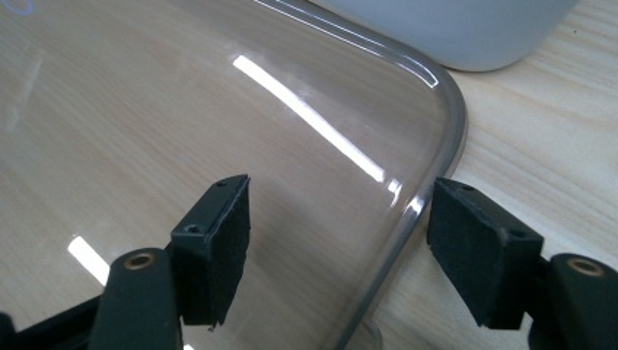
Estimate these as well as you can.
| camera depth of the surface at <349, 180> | 138 millimetres |
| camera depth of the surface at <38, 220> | 150 millimetres |
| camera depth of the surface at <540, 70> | 144 millimetres |
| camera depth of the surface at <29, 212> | 153 millimetres |
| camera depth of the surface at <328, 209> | 135 millimetres |
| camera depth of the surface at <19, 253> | 146 millimetres |
